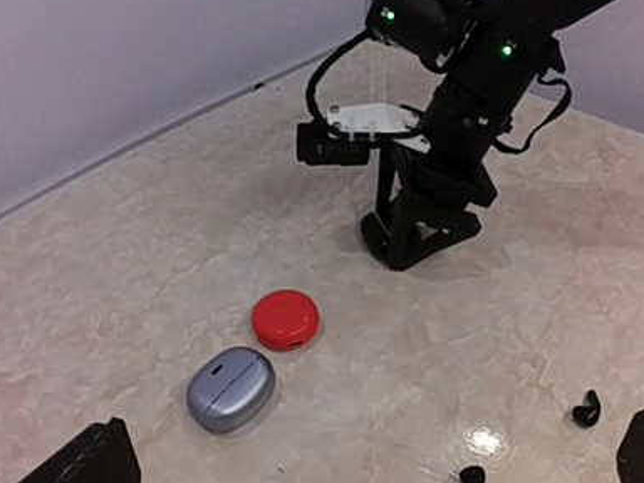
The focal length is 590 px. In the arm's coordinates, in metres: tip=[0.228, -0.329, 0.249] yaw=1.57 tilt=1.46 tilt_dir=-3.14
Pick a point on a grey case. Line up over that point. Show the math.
Grey case: pixel (230, 389)
Spot straight below the gripper: below the picture
Gap right in the picture ≈ -0.090 m
Gap up in the picture ≈ 0.167 m
Picture right, in the arm's axes = (cos(yaw), sin(yaw)) = (cos(1.57), sin(1.57)) = (0.001, 1.000)
Picture up, in the arm's axes = (-sin(yaw), cos(yaw)) = (-1.000, 0.001)
Move = gap right * picture right + gap up * picture up = -0.090 * (0.001, 1.000) + 0.167 * (-1.000, 0.001) = (-0.167, -0.090) m
Goal = tip + move = (0.228, -0.329) + (-0.167, -0.090) = (0.061, -0.419) m
Distance to move = sqrt((-0.167)^2 + (-0.090)^2) = 0.190 m
Lined up to begin with (within 0.02 m)? 0.190 >= 0.02, so no
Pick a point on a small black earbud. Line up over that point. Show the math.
Small black earbud: pixel (586, 415)
Spot straight below the gripper: below the picture
Gap right in the picture ≈ 0.138 m
Gap up in the picture ≈ 0.152 m
Picture right, in the arm's axes = (cos(yaw), sin(yaw)) = (cos(1.57), sin(1.57)) = (0.001, 1.000)
Picture up, in the arm's axes = (-sin(yaw), cos(yaw)) = (-1.000, 0.001)
Move = gap right * picture right + gap up * picture up = 0.138 * (0.001, 1.000) + 0.152 * (-1.000, 0.001) = (-0.152, 0.138) m
Goal = tip + move = (0.228, -0.329) + (-0.152, 0.138) = (0.076, -0.191) m
Distance to move = sqrt((-0.152)^2 + 0.138^2) = 0.205 m
Lined up to begin with (within 0.02 m)? 0.205 >= 0.02, so no
